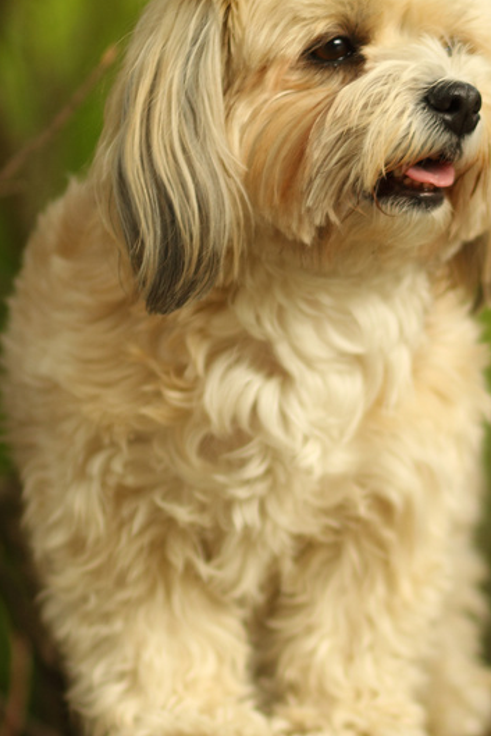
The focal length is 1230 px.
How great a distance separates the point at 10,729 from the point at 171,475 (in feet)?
4.54

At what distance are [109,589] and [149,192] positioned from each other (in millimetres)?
713

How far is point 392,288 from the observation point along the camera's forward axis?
2204 mm

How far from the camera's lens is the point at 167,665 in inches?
88.2

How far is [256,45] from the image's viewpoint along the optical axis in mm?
2099

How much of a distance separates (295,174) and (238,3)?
0.31 metres

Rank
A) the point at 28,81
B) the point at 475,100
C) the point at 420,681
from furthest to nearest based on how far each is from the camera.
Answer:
the point at 28,81 > the point at 420,681 > the point at 475,100

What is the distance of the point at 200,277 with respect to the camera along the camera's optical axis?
205 centimetres

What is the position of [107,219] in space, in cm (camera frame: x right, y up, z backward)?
(-23, 25, -214)

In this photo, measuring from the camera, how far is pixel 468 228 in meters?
2.17

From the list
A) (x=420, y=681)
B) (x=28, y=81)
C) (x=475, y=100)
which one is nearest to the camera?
(x=475, y=100)

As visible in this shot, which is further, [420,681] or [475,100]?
[420,681]

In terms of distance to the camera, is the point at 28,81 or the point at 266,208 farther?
the point at 28,81

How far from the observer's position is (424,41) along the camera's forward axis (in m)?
2.13

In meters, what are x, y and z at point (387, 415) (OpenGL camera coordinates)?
(0.26, -0.09, -2.21)

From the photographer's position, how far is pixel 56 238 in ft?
7.72

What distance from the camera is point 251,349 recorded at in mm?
2163

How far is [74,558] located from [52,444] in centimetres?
22

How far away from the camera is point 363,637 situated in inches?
91.6

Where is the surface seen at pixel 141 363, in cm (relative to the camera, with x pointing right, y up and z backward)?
(-18, 1, -215)

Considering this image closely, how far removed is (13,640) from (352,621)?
5.04 ft

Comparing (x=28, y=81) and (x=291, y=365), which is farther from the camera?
(x=28, y=81)

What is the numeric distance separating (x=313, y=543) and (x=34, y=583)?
0.94m
